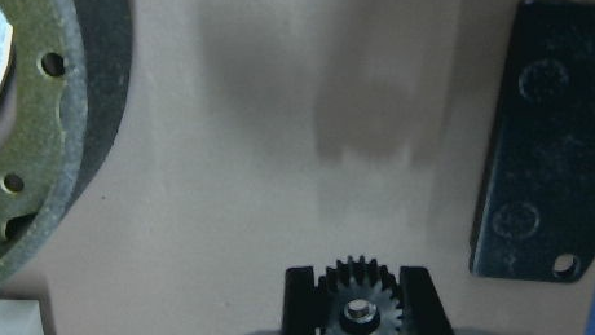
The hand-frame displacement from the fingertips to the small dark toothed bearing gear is 1 mm right, 2 mm down and 5 mm back.
